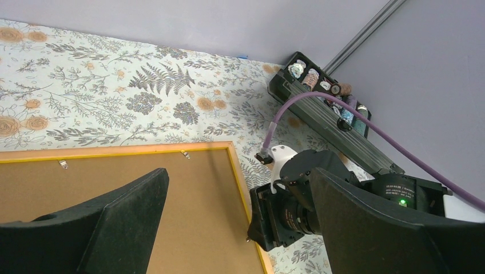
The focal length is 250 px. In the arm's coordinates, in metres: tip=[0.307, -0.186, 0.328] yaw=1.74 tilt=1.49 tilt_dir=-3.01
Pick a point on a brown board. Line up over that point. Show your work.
Brown board: pixel (201, 245)
Going straight down, the gripper lands at: (150, 254)
Error right in the picture ≈ 0.079 m
Error up in the picture ≈ 0.021 m
Picture right, in the arm's axes = (cos(yaw), sin(yaw)) = (cos(1.74), sin(1.74)) = (-0.168, 0.986)
Picture up, in the arm's axes = (-sin(yaw), cos(yaw)) = (-0.986, -0.168)
Move = error right × picture right + error up × picture up = 0.079 × (-0.168, 0.986) + 0.021 × (-0.986, -0.168) = (-0.034, 0.074) m
New position = tip + move = (0.307, -0.186) + (-0.034, 0.074) = (0.273, -0.112) m
Length of the move = √((-0.034)² + 0.074²) = 0.081 m
Already lined up (within 0.02 m)? 0.081 ≥ 0.02, so no
